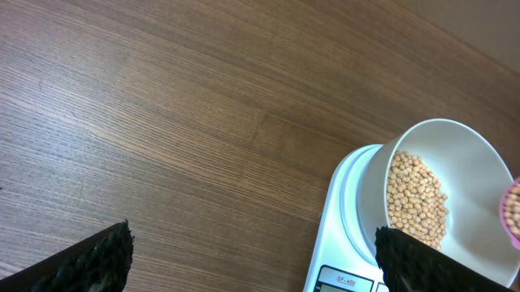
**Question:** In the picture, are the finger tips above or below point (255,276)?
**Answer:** above

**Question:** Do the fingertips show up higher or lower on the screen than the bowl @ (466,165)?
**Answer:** lower

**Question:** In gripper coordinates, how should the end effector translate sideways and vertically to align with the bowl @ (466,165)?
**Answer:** right 23.0 cm / down 7.4 cm

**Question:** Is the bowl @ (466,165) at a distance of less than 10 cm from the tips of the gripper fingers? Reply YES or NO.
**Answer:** NO

